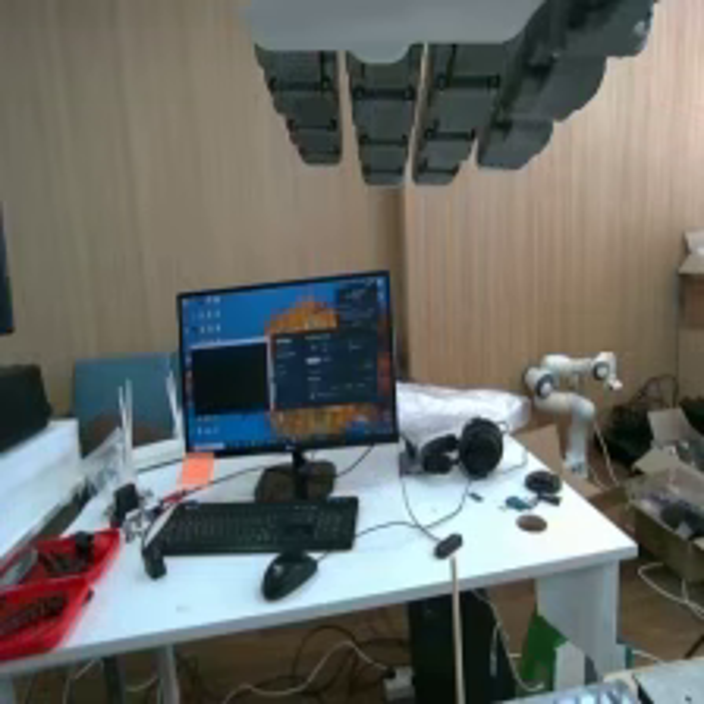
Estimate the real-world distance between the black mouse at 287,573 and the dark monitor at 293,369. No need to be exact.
0.42 metres

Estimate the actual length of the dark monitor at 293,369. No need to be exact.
0.54 metres

